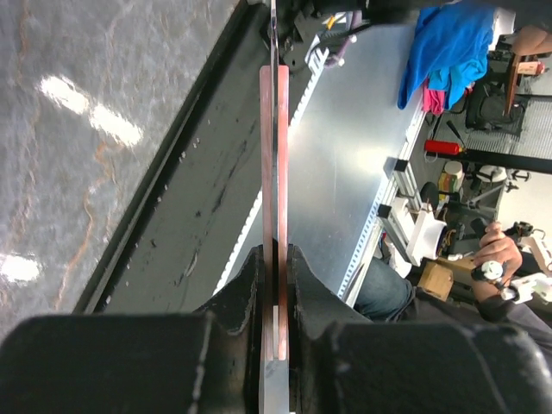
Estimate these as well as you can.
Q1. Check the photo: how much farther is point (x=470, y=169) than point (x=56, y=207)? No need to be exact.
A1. Point (x=470, y=169) sits 4605 mm further back.

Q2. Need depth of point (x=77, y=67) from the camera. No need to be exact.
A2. Estimated at 213 mm.

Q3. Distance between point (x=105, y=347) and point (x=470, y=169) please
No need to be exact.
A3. About 5556 mm.

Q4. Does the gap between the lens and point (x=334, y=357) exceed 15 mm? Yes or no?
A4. Yes.

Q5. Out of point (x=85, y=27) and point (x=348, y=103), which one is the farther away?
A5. My answer is point (x=348, y=103).

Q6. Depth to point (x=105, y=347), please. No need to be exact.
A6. 31 mm or so.

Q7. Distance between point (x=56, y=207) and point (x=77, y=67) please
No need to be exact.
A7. roughly 92 mm

